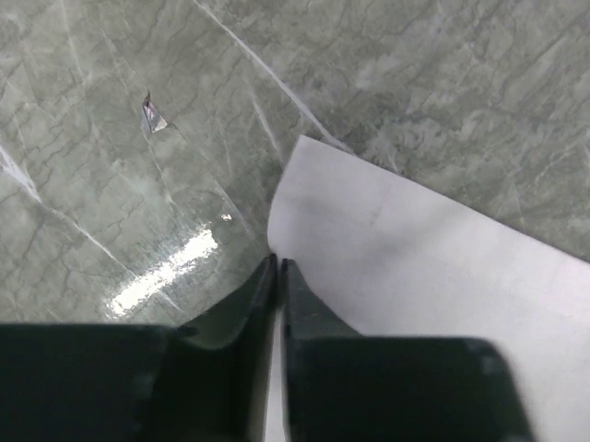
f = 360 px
Prompt: Is the point at x=239, y=404 more remote from the camera than the point at x=56, y=159?
Response: no

Prompt: The point at x=500, y=13 and the point at x=220, y=416: which one is nearer to the camera?
Response: the point at x=220, y=416

Prompt: Work out how far the point at x=277, y=181 is from the camera's viewpoint.
Response: 14.9 centimeters

